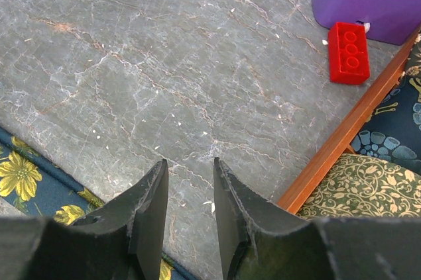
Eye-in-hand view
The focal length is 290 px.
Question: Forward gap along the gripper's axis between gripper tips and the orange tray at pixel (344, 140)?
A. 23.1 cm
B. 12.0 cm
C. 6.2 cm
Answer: C

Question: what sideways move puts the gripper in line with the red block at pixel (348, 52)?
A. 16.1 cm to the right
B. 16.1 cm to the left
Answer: A

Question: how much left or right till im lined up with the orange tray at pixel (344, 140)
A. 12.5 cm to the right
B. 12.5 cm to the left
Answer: A

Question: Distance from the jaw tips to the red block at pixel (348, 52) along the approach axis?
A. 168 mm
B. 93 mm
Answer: A

